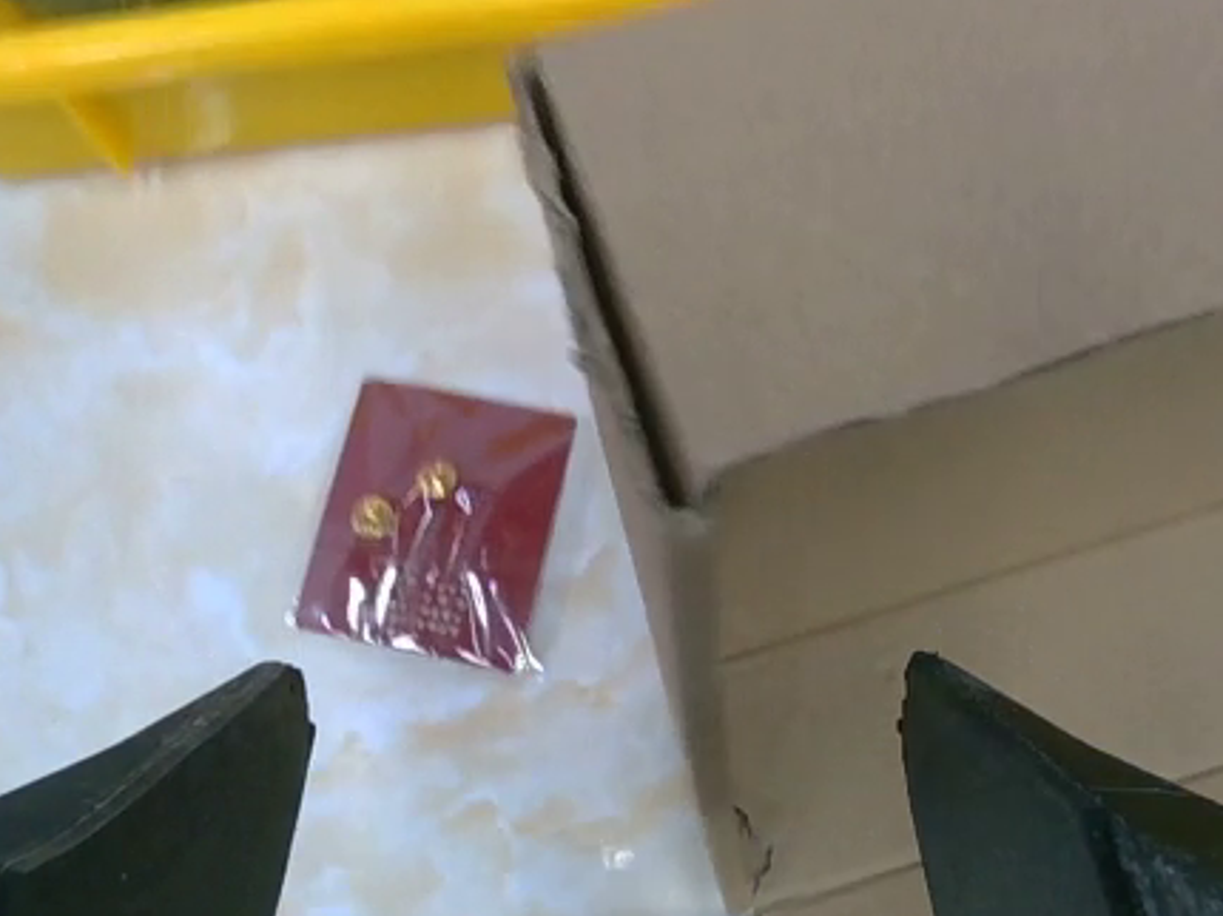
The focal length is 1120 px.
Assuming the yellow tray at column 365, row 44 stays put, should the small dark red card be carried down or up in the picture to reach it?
up
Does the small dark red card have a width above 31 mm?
yep
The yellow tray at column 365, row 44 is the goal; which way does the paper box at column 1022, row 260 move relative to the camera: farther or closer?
farther
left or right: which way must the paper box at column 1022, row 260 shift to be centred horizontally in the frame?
left
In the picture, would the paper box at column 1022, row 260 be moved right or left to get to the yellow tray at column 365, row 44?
left
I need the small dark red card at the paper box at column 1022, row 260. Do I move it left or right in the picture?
right
